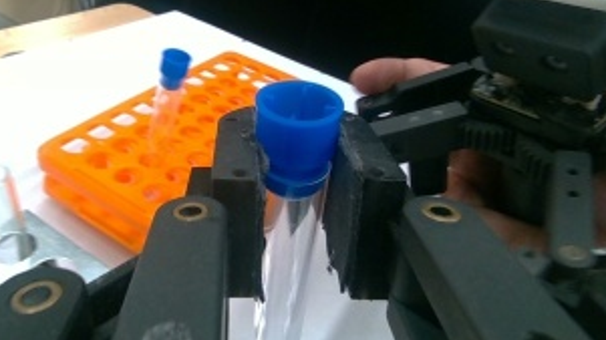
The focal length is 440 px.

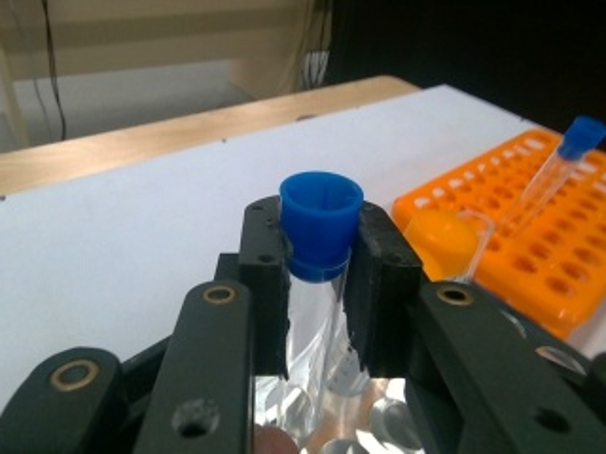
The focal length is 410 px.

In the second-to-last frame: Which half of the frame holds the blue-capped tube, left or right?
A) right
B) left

B

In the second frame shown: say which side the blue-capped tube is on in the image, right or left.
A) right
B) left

A

